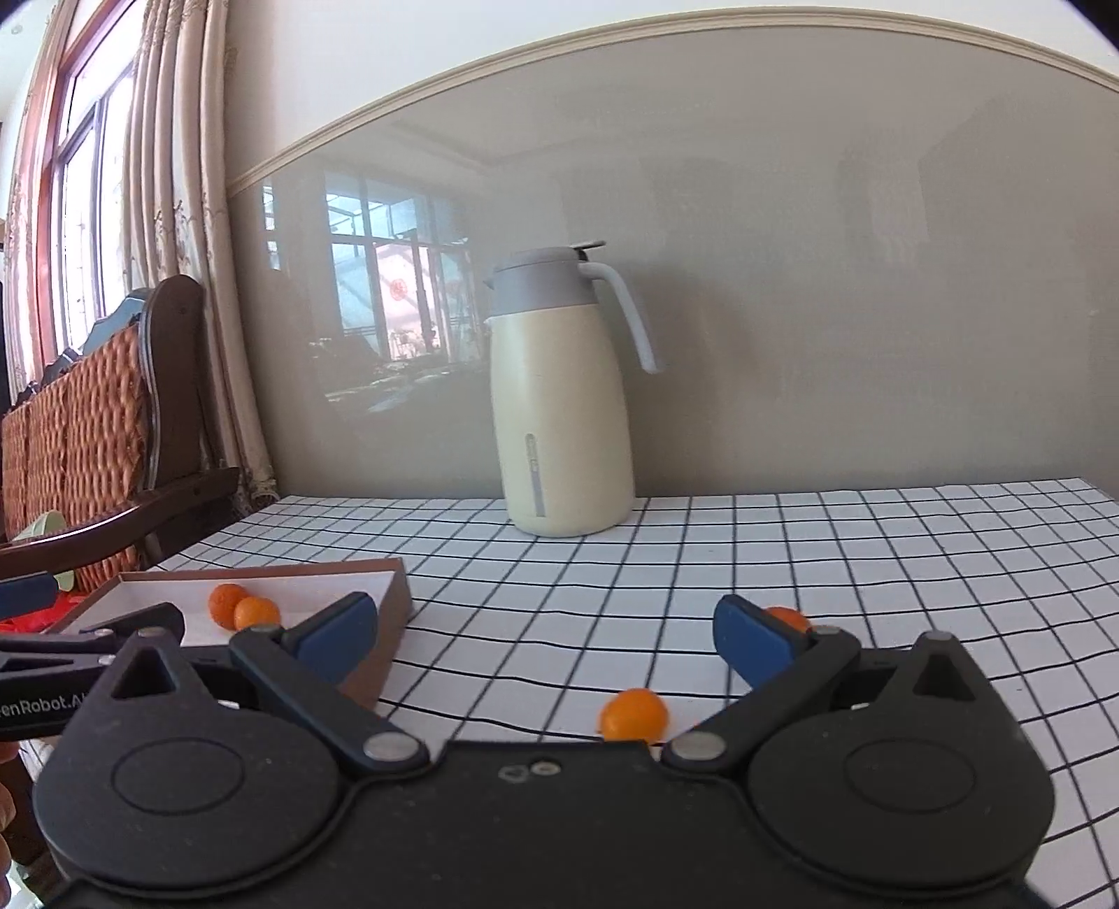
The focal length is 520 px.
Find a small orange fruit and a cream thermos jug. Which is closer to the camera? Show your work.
Small orange fruit: pixel (635, 714), depth ≈ 22.6 cm
Cream thermos jug: pixel (564, 399), depth ≈ 46.5 cm
Comparison: 22.6 < 46.5
Answer: small orange fruit
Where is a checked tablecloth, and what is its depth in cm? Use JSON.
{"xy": [875, 560], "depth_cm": 35.5}
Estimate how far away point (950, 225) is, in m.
0.391
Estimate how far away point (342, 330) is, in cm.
68.9
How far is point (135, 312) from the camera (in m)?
0.685
